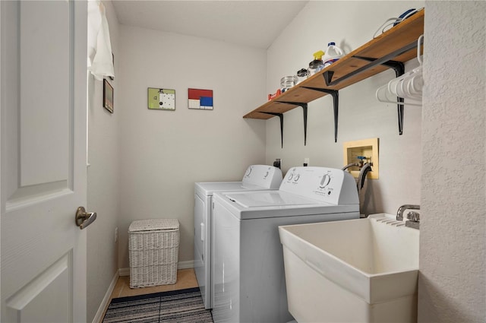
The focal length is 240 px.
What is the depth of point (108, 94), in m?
1.884
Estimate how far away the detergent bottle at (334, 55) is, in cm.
161.2
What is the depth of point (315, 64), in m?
1.589
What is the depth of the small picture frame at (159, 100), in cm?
255.3
